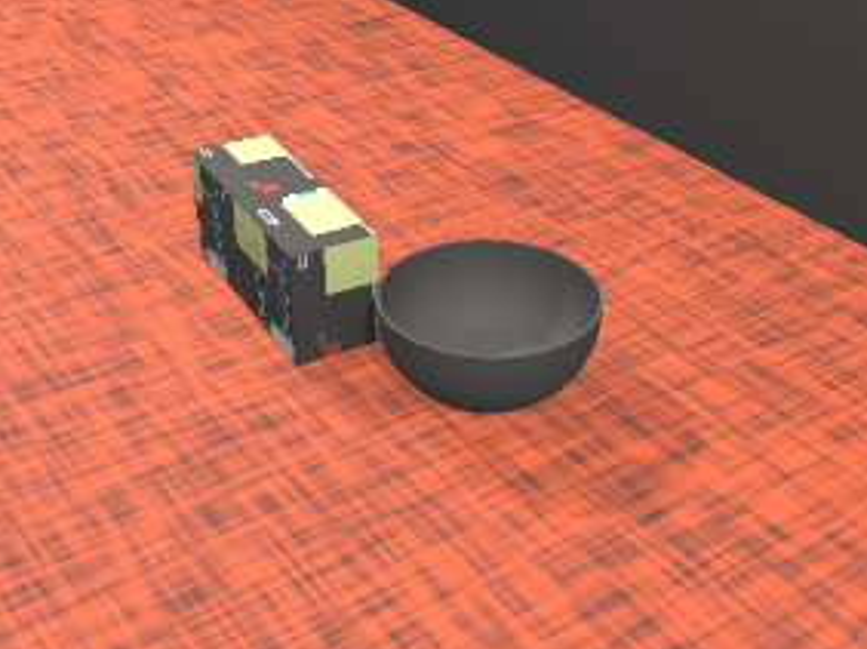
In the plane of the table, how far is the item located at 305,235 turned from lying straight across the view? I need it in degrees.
61 degrees.
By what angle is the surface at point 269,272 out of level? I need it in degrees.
90 degrees.
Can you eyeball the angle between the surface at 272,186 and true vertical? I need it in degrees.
90 degrees.
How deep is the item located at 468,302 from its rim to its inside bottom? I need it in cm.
3.5 centimetres.
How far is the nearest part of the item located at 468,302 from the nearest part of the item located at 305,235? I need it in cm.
0.8 centimetres.
